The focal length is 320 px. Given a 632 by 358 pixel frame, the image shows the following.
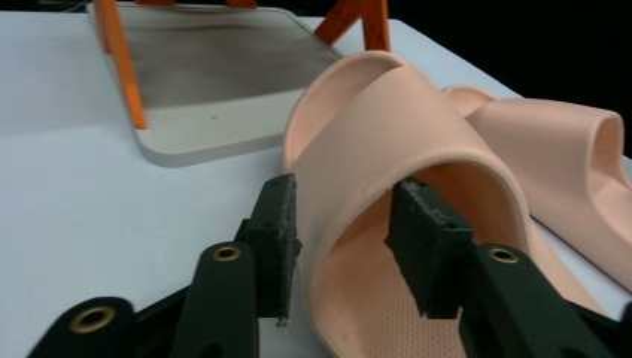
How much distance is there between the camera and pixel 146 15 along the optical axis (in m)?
0.35

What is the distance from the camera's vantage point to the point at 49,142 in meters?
0.20

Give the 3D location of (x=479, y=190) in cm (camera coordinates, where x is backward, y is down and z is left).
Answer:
(-12.8, 0.5, -6.5)

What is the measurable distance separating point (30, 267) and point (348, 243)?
151mm

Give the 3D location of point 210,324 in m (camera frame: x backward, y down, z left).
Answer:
(-0.051, 0.023, 0.016)

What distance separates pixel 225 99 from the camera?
10.52 inches

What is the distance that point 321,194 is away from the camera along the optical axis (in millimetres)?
121

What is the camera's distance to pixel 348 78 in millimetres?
191

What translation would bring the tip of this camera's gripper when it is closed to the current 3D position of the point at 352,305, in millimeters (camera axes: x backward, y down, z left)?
(-32, 50, -6)

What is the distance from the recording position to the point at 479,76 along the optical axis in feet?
1.53

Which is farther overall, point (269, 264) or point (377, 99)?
point (377, 99)

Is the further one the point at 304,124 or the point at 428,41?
the point at 428,41

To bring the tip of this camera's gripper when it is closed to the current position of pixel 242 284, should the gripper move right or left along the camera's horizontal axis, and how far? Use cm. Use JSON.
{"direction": "left", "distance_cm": 2.4}

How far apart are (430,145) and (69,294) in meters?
0.16

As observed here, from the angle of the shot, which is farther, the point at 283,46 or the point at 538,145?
the point at 283,46

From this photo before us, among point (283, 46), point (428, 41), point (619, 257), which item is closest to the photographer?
point (619, 257)

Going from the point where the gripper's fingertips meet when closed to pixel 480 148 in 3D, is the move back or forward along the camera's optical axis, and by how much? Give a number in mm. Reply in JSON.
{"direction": "back", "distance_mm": 18}

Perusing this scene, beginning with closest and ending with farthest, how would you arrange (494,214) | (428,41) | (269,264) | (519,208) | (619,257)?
(269,264), (519,208), (494,214), (619,257), (428,41)

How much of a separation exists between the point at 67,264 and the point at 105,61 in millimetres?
206

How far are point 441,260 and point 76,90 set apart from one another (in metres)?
0.29

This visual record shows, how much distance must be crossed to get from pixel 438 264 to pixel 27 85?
0.31 meters

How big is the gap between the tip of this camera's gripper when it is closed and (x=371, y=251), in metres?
0.07

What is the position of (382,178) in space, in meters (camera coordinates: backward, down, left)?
(-0.094, 0.000, -0.020)

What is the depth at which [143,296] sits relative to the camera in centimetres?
15.0

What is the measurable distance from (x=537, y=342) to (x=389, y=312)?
0.10m

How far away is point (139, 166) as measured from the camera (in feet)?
0.68

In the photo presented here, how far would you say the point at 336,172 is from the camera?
0.12 metres
